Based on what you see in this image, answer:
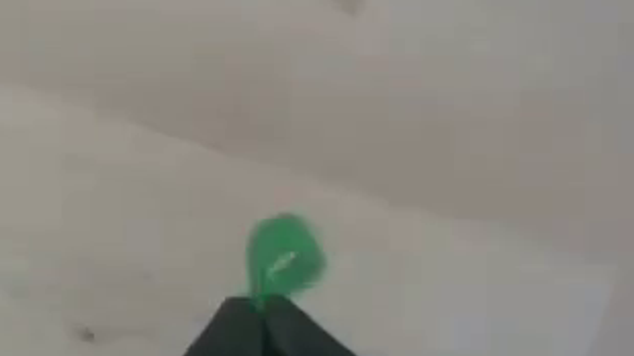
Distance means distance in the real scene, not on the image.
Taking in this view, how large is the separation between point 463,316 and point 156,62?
0.113 metres

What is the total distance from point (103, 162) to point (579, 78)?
13.1 cm

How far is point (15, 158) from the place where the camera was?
0.577 feet

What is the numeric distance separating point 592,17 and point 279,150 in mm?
89

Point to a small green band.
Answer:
(281,254)

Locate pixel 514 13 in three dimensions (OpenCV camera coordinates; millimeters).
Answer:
(50, -43, 192)

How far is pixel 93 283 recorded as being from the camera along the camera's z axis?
0.183 metres

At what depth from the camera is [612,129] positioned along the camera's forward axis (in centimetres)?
19.9

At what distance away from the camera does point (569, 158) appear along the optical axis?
0.650 ft

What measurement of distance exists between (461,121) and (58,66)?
0.111 m

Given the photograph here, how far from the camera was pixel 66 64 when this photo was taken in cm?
17.6

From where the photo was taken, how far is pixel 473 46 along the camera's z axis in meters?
0.191

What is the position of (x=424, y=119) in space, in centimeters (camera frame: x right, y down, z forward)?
(2.8, -1.5, 19.1)

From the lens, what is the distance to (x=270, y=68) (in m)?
0.184

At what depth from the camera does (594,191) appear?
0.200 meters

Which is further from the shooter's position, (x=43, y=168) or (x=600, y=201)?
(x=600, y=201)
